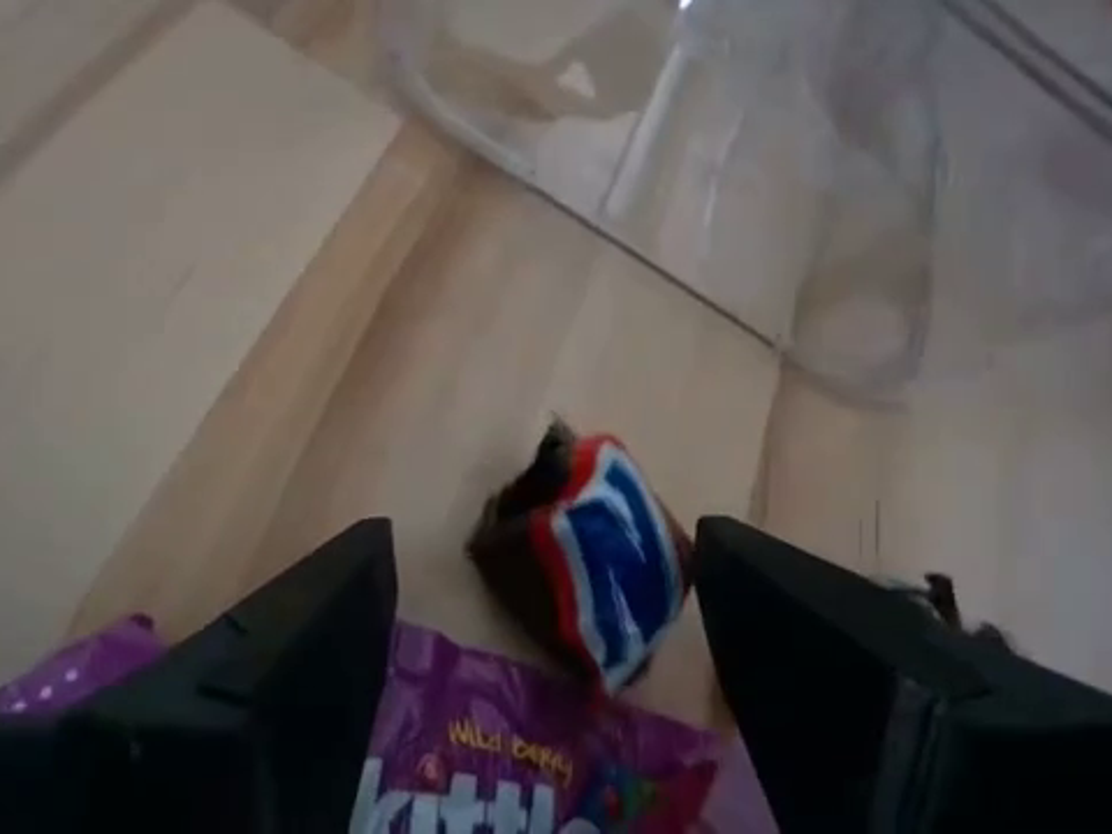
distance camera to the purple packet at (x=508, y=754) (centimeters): 10.2
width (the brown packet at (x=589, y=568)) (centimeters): 3.1
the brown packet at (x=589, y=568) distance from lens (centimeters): 10.3
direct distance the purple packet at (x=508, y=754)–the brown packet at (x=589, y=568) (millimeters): 27
